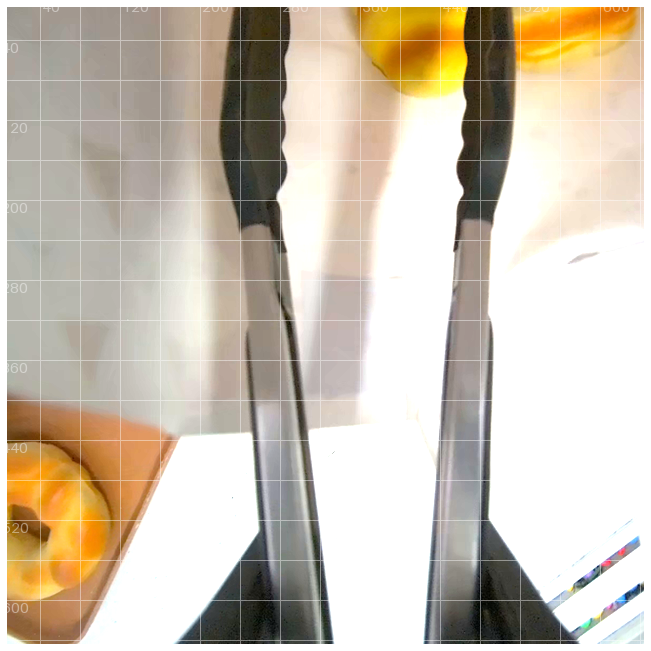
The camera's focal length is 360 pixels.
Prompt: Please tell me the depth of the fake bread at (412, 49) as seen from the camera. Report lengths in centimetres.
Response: 17.6 centimeters

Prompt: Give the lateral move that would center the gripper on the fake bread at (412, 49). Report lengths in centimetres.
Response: 1.9 centimeters right

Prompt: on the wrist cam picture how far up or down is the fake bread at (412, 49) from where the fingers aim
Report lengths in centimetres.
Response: 12.0 centimeters up

